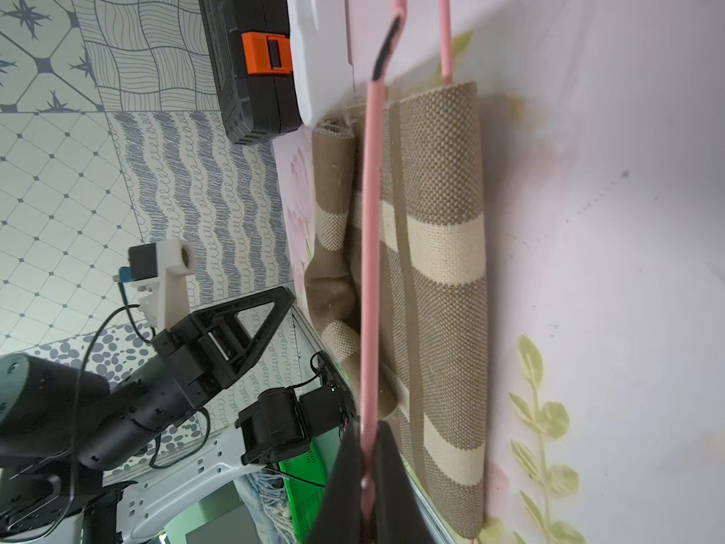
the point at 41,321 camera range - 54 cm
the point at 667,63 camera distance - 10 cm
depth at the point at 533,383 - 17 cm
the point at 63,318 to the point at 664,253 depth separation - 44 cm
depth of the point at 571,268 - 14 cm
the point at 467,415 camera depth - 19 cm
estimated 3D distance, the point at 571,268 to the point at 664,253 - 3 cm
